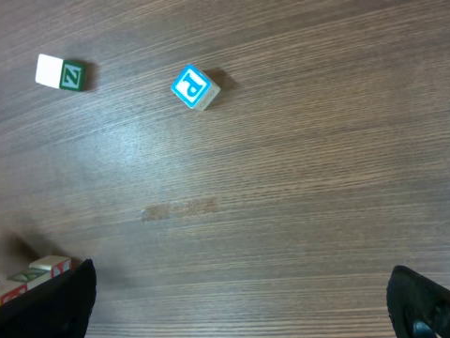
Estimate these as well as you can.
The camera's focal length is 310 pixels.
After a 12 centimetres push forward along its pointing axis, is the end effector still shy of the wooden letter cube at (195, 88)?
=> Yes.
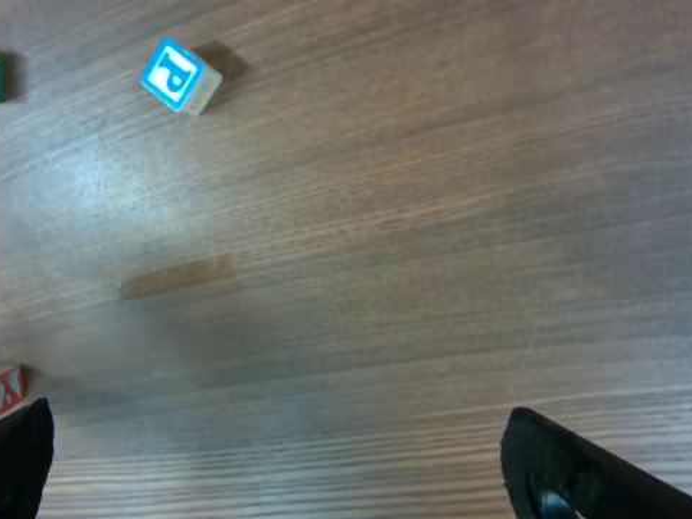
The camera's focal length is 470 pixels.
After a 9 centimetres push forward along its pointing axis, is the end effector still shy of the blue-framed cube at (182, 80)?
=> Yes.
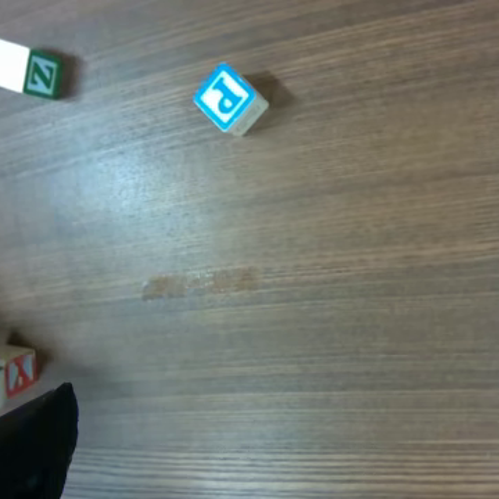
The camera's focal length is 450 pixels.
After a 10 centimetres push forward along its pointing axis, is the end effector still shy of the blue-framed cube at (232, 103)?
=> Yes.
